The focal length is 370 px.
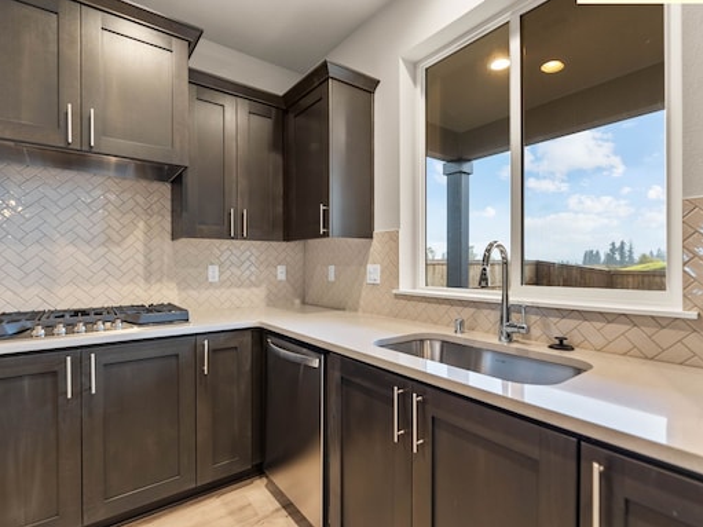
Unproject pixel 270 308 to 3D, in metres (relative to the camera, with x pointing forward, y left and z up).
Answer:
(2.73, 0.60, -0.34)

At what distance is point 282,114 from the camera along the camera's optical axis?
2641mm

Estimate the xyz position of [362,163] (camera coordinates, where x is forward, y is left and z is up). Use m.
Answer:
(2.35, -0.07, 0.63)

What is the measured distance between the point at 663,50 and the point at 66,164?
2760 mm

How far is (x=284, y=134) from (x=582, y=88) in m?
1.82

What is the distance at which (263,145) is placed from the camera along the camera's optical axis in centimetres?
255

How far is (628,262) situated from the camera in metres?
1.41

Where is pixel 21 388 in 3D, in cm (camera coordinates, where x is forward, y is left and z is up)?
(151, 136, -52)

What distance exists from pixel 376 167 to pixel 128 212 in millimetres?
1594

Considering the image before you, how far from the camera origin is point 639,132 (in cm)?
140

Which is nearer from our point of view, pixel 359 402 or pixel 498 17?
pixel 359 402

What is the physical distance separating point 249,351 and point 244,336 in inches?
3.8

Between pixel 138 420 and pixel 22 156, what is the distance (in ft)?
4.71

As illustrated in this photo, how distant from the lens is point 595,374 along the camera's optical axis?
43.0 inches

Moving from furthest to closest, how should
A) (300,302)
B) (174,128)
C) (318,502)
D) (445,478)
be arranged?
(300,302)
(174,128)
(318,502)
(445,478)

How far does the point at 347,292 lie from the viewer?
2.63 metres

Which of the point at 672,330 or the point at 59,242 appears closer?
the point at 672,330

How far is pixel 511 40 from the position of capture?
179cm

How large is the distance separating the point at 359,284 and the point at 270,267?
2.71ft

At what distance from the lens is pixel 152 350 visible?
5.89ft

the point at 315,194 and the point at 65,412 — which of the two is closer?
the point at 65,412

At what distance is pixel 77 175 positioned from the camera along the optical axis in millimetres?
2180

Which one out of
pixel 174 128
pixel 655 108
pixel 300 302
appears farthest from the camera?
pixel 300 302
